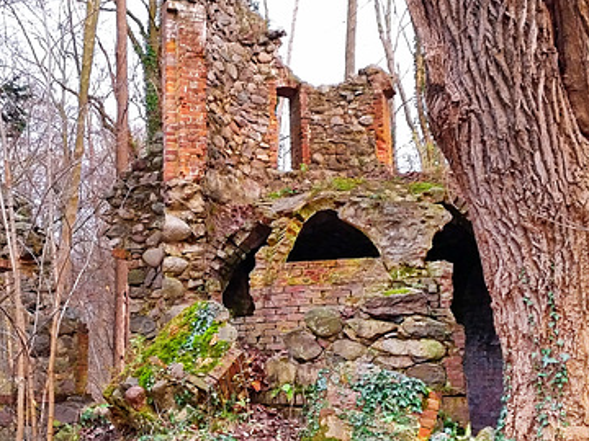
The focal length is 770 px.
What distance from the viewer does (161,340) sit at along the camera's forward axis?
7.02 metres

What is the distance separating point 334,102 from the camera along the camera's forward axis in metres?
12.3

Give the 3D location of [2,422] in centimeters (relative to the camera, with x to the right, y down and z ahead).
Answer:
(-369, 257, 938)

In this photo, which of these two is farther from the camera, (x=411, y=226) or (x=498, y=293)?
(x=411, y=226)

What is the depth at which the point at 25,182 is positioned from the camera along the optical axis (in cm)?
1184

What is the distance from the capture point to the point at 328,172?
10.9 meters

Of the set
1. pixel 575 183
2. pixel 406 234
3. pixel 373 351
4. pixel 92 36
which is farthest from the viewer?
pixel 92 36

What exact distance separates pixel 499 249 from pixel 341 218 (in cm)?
486

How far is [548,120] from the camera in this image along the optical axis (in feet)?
15.2

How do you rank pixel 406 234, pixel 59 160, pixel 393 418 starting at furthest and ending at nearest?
pixel 59 160 → pixel 406 234 → pixel 393 418

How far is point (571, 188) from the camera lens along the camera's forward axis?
4680mm

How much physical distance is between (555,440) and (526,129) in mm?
1787

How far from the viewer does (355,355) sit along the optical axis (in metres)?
7.19

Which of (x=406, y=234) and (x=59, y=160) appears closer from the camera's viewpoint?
(x=406, y=234)

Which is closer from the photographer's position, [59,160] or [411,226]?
[411,226]

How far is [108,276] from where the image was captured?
1793 cm

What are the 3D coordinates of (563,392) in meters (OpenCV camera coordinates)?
(1.54, 1.00, 4.62)

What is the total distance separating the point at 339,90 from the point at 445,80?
7.74 m

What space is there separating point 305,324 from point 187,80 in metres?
3.89

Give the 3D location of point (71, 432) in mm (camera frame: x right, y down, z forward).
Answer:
(-2567, 2445, 8610)

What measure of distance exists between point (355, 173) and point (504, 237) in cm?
708

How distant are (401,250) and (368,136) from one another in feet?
12.3

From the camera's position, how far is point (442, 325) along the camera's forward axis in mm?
7262
